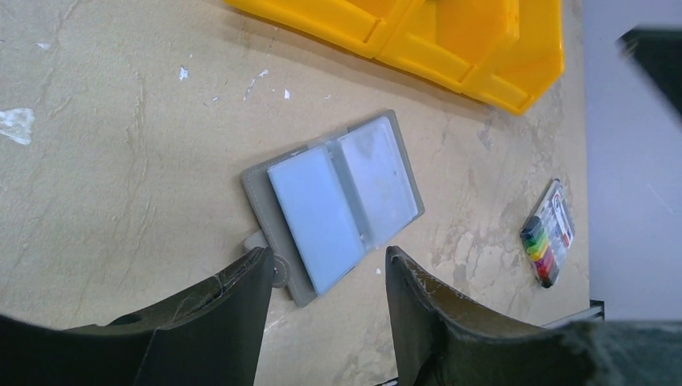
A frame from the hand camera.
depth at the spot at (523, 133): 0.48 m
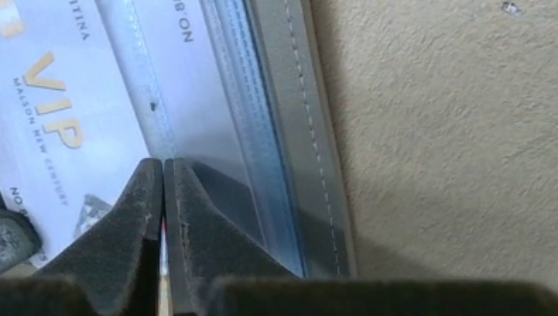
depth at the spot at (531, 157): 0.12 m
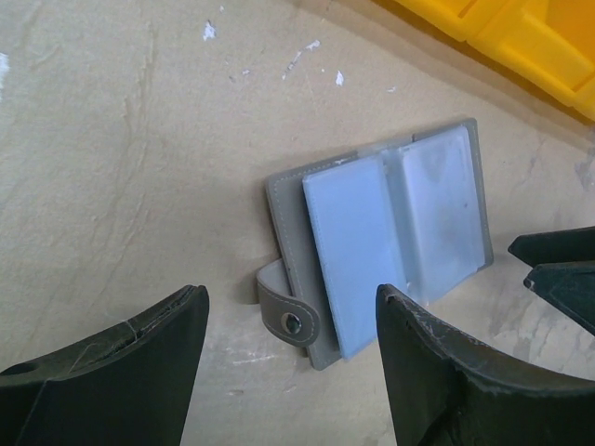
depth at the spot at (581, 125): 0.33 m
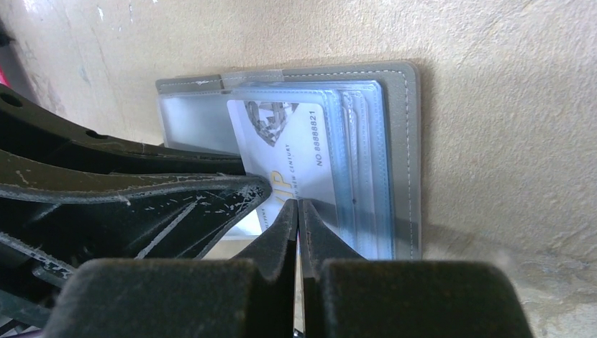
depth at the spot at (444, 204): 0.12 m
